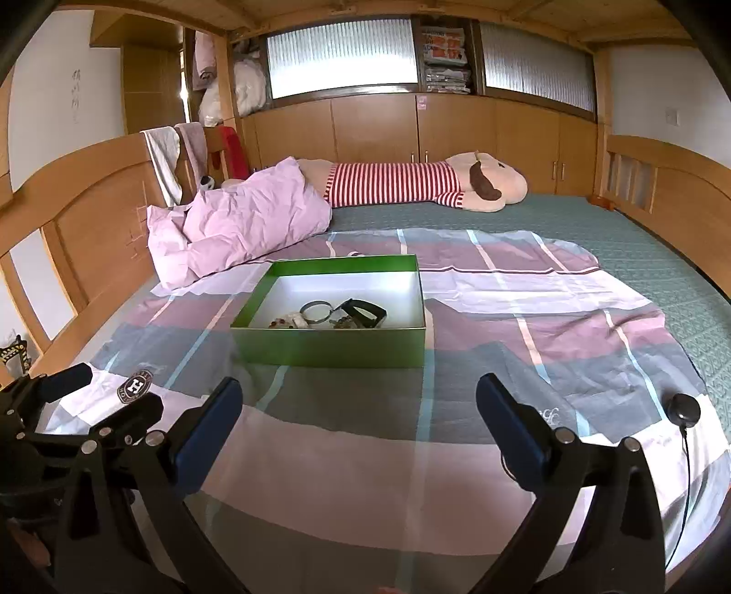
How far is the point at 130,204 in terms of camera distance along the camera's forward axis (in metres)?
0.56

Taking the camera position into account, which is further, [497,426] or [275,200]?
[275,200]

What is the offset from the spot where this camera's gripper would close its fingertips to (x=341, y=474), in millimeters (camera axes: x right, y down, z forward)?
(-22, 152, 128)

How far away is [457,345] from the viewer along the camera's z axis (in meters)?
0.40

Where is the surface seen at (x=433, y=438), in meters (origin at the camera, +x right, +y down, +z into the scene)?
(0.082, 0.160, 0.282)

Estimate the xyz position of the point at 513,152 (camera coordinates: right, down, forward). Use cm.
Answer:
(73.9, -70.6, 109.2)

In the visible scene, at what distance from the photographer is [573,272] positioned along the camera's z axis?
20.79 inches

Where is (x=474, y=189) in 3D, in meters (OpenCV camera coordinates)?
(0.414, -0.395, 0.922)

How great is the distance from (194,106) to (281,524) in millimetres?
1721

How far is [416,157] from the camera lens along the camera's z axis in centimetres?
116.5

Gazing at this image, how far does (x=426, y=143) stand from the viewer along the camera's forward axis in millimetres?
1124

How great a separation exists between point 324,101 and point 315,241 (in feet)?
2.51

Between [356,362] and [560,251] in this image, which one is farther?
[560,251]

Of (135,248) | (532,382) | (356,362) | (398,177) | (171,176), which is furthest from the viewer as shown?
(398,177)

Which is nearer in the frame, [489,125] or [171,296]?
[171,296]

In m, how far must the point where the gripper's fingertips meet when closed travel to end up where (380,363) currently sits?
0.25

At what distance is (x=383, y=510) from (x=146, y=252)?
0.85m

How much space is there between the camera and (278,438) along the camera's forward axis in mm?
297

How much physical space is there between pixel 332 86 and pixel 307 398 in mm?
1339

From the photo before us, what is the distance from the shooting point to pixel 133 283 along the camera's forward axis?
1.930 ft

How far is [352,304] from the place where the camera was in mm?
464

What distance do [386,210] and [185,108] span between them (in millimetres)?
1279

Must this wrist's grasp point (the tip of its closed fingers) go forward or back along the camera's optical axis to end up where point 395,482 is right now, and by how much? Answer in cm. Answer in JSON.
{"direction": "forward", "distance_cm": 11.4}

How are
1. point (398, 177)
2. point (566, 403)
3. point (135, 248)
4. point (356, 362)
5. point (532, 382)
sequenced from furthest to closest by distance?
1. point (398, 177)
2. point (135, 248)
3. point (356, 362)
4. point (532, 382)
5. point (566, 403)

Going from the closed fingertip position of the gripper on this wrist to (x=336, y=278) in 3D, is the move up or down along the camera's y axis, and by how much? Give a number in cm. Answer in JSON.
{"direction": "up", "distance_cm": 7.3}

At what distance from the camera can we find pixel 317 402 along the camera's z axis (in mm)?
340

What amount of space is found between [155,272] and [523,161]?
1.60 meters
